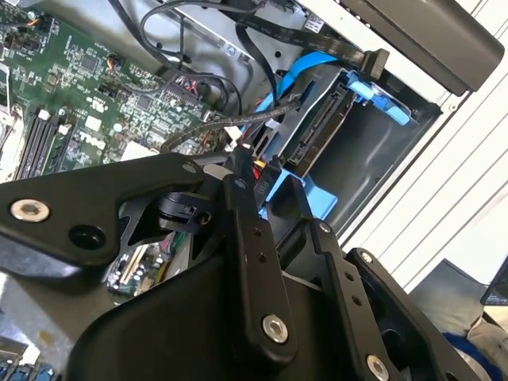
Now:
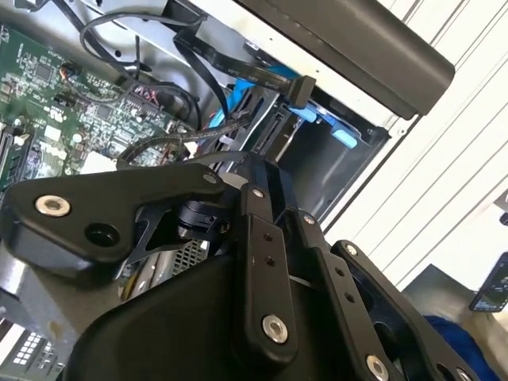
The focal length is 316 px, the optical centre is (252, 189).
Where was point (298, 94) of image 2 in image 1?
[373, 66]
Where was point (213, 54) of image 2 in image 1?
[287, 32]
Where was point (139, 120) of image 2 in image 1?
[178, 109]
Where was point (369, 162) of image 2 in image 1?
[419, 138]
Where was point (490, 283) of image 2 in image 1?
[500, 277]
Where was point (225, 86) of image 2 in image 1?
[274, 71]
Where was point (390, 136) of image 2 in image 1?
[441, 112]
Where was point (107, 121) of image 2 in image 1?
[146, 112]
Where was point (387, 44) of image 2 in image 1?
[445, 24]
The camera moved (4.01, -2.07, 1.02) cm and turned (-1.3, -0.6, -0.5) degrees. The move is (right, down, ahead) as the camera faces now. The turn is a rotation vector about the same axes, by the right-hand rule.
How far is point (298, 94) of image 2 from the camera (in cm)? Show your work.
In image 1: (373, 66)
Lens distortion: small
Without the rotation = (373, 66) rotated by (1.3, 0.6, 0.5) degrees = (379, 58)
Shift in x = 379 - 298 = 81 px
Pixels from centre = 379 - 252 = 127 px
Depth = (focal length · move right - pixels from centre · move ahead) / shift = (316 · 4.01 - 127 · 1.02) / 81 = (1267.16 - 129.54) / 81 = 1137.62 / 81 = 14.0 cm
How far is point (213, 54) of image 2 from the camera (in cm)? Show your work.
In image 1: (287, 32)
Lens distortion: small
Without the rotation = (287, 32) rotated by (1.3, 0.6, 0.5) degrees = (292, 23)
Shift in x = 292 - 213 = 79 px
Pixels from centre = 292 - 252 = 40 px
Depth = (focal length · move right - pixels from centre · move ahead) / shift = (316 · 4.01 - 40 · 1.02) / 79 = (1267.16 - 40.8) / 79 = 1226.36 / 79 = 15.5 cm
